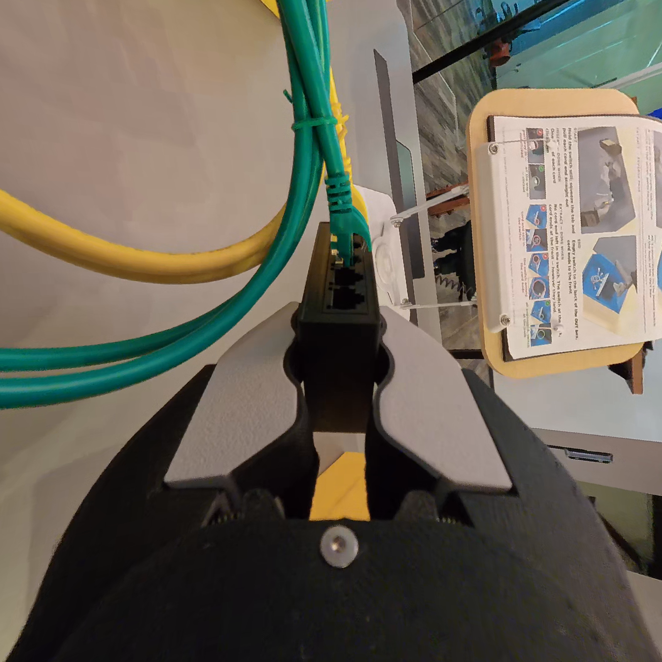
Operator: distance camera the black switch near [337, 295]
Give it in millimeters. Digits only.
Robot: 103
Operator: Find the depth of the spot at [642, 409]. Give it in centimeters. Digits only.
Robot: 358.0
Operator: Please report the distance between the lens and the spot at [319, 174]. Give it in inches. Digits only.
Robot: 4.0
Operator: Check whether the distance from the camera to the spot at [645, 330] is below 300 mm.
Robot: No.
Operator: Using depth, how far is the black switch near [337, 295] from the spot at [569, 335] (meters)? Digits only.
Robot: 0.411
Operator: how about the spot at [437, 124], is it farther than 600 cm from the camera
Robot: No.
